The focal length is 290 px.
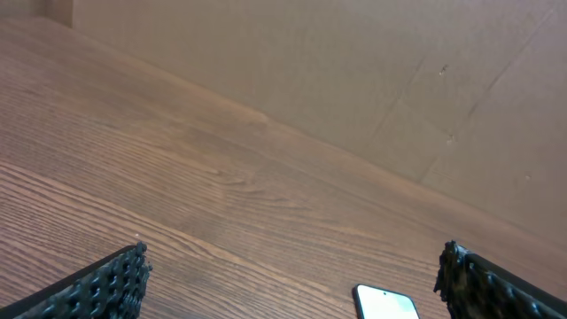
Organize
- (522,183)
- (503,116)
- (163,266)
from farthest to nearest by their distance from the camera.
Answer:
(522,183), (503,116), (163,266)

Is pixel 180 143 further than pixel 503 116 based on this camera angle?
No

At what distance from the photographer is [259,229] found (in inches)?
13.39

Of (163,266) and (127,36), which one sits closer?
(163,266)

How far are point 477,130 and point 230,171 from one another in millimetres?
511

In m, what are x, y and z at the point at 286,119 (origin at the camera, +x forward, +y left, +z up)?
(0.628, -0.004, 0.089)

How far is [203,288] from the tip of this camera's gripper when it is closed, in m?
0.191

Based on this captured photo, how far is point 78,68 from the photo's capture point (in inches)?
18.68

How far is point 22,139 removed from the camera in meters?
0.310

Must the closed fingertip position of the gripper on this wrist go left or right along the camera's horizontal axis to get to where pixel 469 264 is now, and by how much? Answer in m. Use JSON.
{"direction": "right", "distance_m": 0.054}

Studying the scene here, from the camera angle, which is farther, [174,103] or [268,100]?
[268,100]

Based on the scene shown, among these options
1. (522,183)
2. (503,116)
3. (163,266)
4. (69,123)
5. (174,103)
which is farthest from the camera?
(522,183)

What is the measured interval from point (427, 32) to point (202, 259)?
0.532 metres

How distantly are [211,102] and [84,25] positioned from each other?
0.319m

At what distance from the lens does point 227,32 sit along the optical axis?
22.27 inches

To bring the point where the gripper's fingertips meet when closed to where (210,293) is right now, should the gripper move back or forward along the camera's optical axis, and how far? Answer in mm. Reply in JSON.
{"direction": "forward", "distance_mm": 157}

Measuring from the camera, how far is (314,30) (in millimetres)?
544

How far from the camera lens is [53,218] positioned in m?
0.251

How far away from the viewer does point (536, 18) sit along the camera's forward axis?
0.490 meters

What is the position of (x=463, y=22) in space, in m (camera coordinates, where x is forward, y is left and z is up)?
(0.506, -0.319, 0.244)

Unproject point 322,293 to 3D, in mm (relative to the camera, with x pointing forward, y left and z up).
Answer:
(300, -39, -140)

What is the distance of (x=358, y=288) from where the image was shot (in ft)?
1.041

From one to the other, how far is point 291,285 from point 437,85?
0.480 metres

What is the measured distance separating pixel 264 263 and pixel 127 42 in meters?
0.556

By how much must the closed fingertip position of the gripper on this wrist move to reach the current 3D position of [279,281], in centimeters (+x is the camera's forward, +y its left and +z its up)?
(19.6, 0.4, -8.9)

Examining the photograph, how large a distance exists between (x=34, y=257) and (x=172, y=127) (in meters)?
0.258

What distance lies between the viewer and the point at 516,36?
0.505 metres
